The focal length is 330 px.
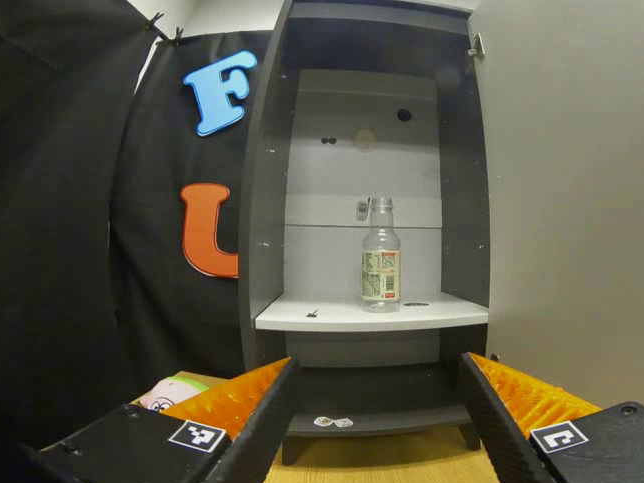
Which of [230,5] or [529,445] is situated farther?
[230,5]

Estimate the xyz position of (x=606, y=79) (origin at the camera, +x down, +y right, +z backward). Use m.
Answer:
(-0.171, 0.256, -0.171)

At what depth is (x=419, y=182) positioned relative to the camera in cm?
69.2

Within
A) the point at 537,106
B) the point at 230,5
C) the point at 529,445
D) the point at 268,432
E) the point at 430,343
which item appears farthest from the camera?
the point at 230,5

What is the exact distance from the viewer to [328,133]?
69.6 centimetres

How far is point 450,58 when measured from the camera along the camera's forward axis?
1.789 ft

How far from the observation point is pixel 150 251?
862 millimetres

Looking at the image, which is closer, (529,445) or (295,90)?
(529,445)

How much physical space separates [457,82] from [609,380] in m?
0.639

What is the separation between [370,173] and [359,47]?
32.2 centimetres

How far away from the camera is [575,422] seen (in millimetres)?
60

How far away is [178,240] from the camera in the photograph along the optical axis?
87.1cm

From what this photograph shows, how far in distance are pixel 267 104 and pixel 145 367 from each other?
96.1cm

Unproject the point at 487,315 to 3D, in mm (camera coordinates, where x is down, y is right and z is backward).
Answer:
(127, 232, -406)

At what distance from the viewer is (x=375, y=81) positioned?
68.7 centimetres

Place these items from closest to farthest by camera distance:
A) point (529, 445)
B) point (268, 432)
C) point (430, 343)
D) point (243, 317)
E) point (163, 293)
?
point (529, 445) → point (268, 432) → point (243, 317) → point (430, 343) → point (163, 293)

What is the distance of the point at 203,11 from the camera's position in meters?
1.426

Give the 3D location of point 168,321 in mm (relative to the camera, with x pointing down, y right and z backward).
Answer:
(273, -471, -863)

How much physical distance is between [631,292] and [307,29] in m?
0.669

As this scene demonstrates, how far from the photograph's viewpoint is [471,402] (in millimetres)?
115

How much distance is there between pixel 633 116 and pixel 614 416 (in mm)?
270

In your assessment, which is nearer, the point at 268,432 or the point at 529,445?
the point at 529,445

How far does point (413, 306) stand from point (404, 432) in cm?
24.1
